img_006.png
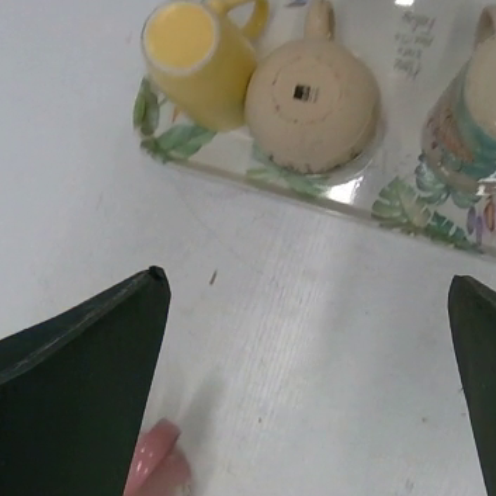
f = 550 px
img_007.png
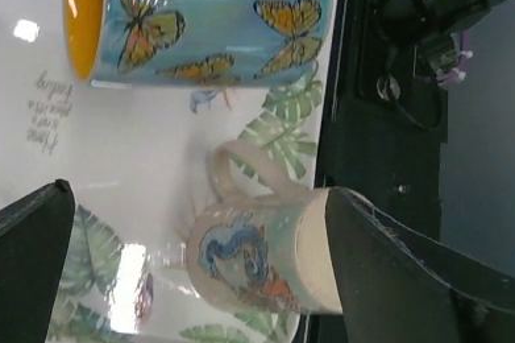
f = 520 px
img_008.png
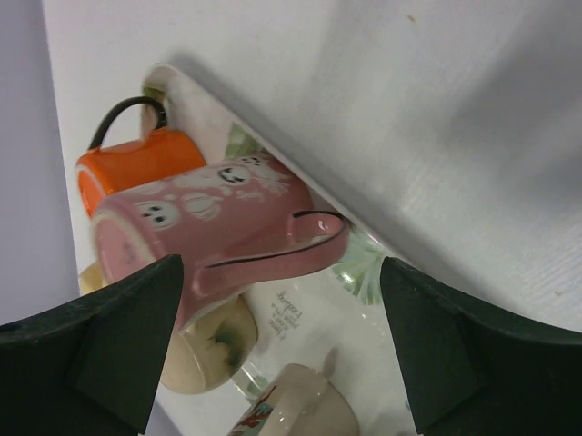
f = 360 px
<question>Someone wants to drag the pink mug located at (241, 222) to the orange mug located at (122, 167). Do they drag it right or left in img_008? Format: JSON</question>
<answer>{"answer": "left"}</answer>
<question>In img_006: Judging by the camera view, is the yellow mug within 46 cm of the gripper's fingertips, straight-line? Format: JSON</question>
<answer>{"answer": true}</answer>
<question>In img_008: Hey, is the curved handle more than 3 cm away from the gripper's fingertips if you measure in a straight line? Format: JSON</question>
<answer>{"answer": true}</answer>
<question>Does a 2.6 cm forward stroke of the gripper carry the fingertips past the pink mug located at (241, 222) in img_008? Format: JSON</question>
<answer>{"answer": false}</answer>
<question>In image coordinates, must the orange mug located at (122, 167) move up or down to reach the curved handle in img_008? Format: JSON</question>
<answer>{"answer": "down"}</answer>
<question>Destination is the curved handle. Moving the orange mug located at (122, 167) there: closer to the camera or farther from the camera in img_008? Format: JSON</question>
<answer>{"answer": "closer"}</answer>
